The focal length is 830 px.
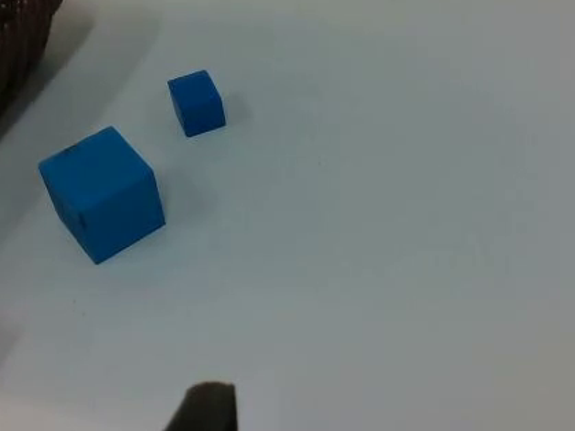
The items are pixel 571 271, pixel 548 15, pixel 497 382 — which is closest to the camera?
pixel 497 382

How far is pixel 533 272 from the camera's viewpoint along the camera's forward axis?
1.558 ft

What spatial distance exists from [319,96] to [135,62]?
0.141m

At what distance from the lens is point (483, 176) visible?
52.4 cm

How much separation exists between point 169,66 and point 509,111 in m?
0.242

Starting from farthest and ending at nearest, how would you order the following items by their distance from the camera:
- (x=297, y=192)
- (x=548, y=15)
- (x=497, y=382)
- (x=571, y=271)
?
(x=548, y=15), (x=297, y=192), (x=571, y=271), (x=497, y=382)

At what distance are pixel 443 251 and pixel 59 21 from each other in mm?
359

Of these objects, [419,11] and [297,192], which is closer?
[297,192]

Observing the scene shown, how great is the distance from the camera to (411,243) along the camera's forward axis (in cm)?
49.2

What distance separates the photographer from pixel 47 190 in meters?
0.491

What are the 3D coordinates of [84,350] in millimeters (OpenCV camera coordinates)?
(-111, 74, 456)

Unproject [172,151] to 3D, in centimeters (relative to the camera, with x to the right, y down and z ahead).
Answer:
(-7.6, -4.2, 55.3)

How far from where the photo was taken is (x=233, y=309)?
1.536ft

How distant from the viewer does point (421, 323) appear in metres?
0.456

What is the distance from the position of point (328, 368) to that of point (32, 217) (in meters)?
0.213

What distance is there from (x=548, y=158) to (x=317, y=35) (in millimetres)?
196

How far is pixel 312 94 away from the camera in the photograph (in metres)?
0.582

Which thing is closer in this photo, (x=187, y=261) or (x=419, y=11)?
(x=187, y=261)

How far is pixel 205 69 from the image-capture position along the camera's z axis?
606 millimetres

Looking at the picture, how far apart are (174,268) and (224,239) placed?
0.035 metres

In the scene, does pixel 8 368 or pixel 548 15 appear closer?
pixel 8 368

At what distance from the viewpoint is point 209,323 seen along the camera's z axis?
1.521 ft

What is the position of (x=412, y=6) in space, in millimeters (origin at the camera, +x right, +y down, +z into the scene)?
(95, -160, 641)
